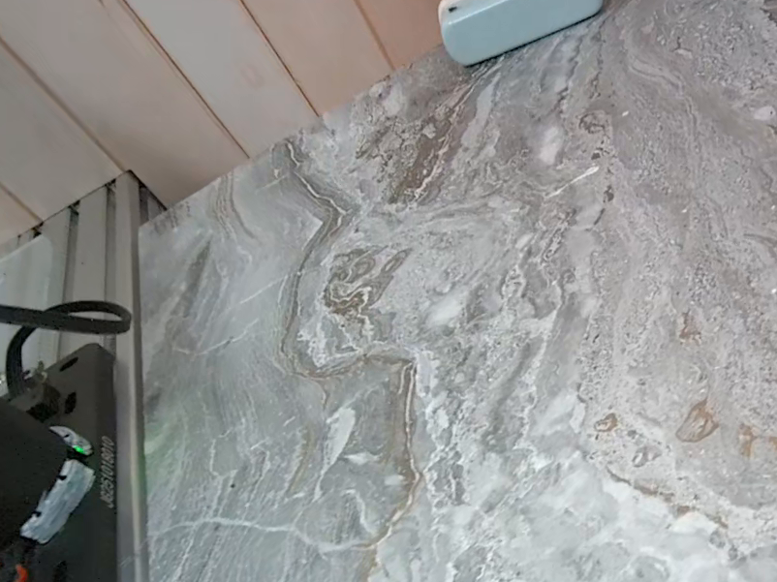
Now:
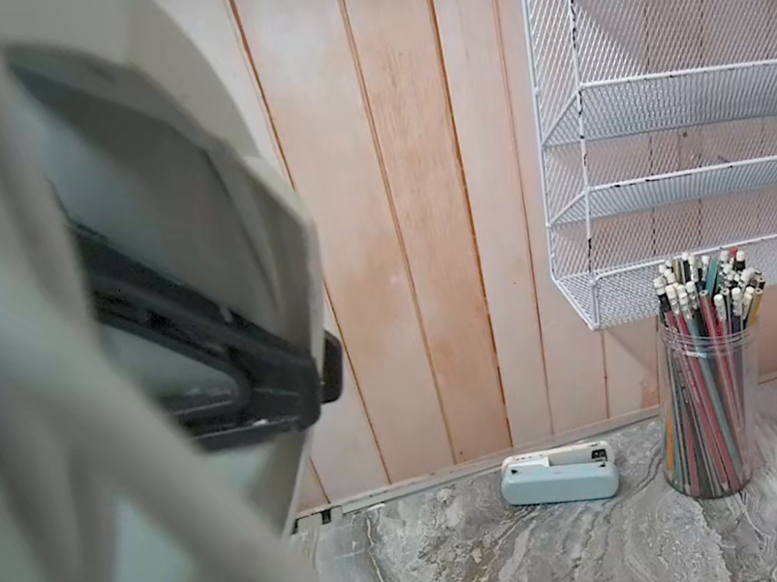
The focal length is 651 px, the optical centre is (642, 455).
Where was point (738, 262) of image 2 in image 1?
out of view
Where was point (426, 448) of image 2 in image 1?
[350, 56]
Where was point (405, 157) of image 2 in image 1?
out of view
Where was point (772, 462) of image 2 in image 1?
out of view
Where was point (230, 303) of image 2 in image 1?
out of view
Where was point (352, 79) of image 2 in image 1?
out of view
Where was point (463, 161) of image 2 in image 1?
out of view
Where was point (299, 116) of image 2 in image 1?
out of view
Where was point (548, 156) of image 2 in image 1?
out of view
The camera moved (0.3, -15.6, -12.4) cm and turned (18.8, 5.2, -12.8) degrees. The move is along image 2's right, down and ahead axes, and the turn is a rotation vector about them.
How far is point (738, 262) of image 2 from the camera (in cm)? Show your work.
In image 1: out of view, so can't triangulate
Depth by eye ≈ 52.5 cm
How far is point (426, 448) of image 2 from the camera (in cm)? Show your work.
In image 1: (350, 56)
Lens distortion: small, but non-square pixels can throw off triangulation
Depth by eye ≈ 70.2 cm
